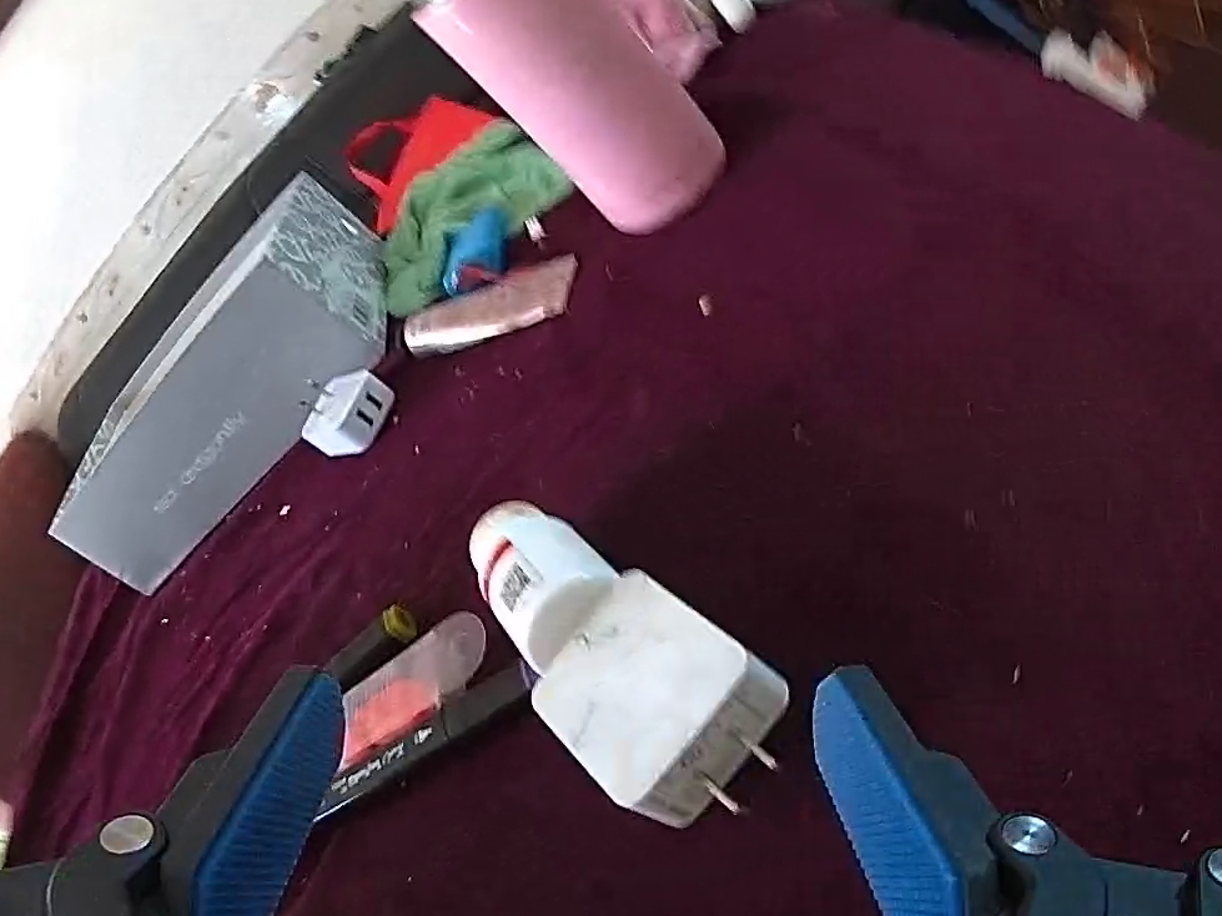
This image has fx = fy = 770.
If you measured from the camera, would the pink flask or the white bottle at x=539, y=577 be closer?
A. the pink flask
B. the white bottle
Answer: B.
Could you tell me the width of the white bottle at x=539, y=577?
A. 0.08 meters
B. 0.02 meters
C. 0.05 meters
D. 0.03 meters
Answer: D.
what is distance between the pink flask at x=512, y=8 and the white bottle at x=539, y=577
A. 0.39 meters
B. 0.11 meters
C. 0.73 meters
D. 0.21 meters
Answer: D.
